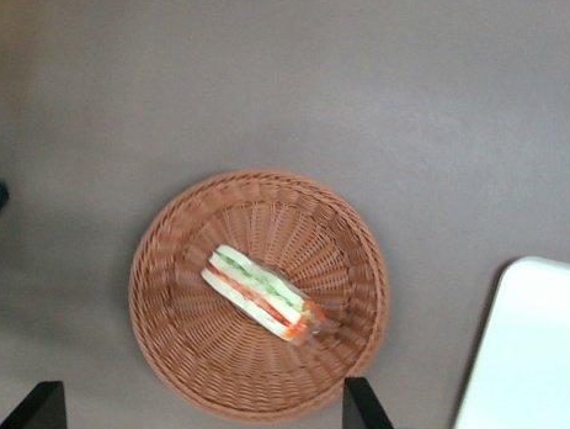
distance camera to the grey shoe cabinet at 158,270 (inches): Not found
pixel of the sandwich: 261,292
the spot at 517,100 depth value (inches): 23
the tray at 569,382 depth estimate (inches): 24
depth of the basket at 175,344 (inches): 22
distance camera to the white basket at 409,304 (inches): No white basket visible
